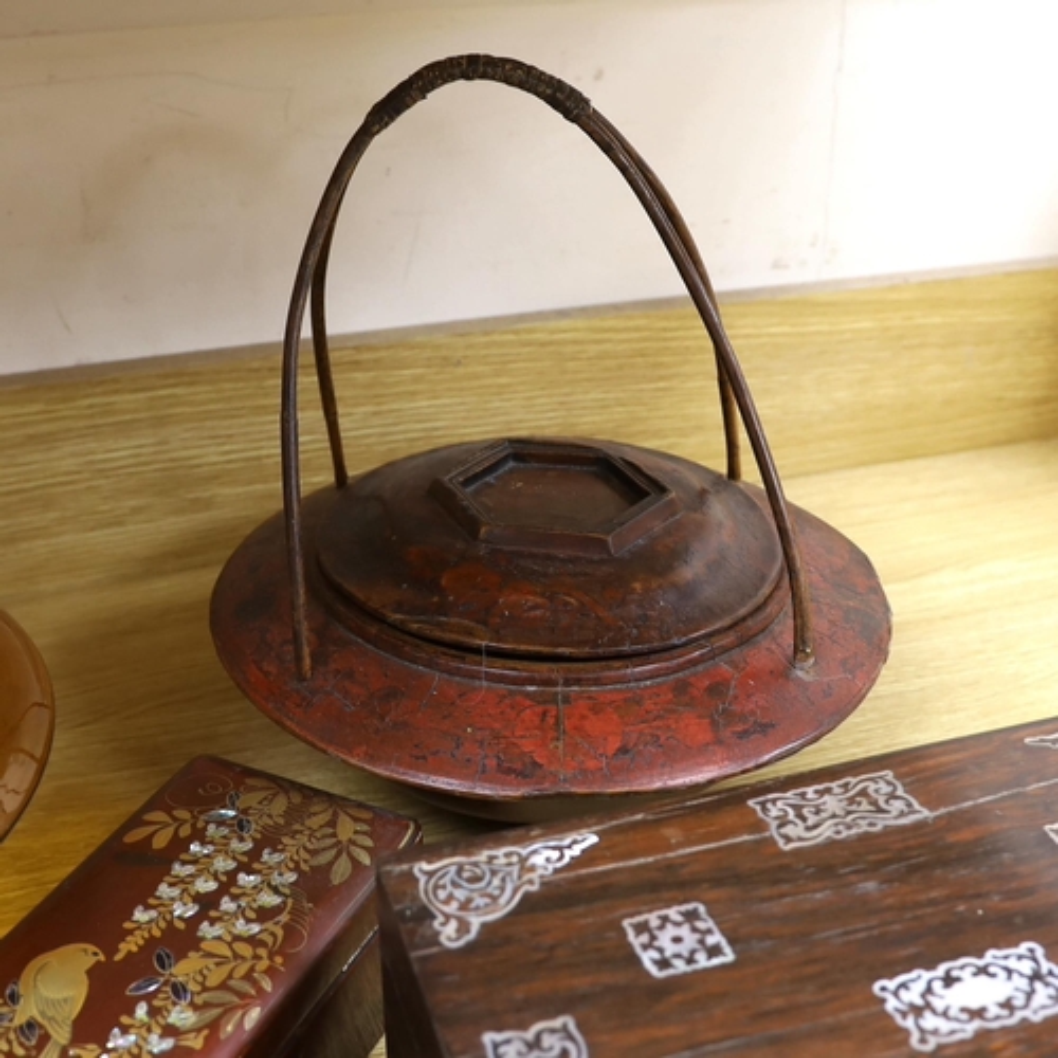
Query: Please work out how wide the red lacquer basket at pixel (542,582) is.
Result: 0.297 meters
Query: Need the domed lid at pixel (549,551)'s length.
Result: 0.227 meters
